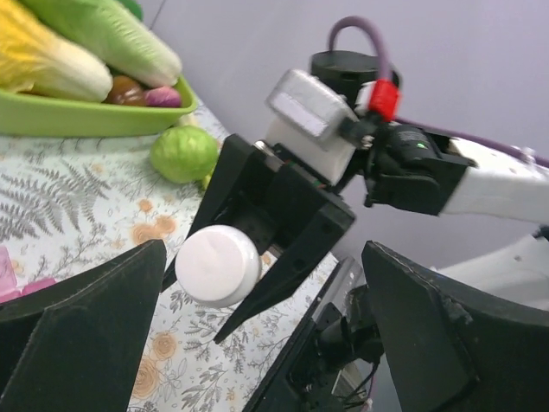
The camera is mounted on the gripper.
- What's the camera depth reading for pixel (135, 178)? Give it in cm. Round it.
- Looks like 49 centimeters.
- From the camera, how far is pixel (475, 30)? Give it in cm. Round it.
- The depth is 57 centimeters.
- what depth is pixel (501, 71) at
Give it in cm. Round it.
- The depth is 57 centimeters.
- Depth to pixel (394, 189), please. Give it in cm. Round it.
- Estimated at 29 centimeters.
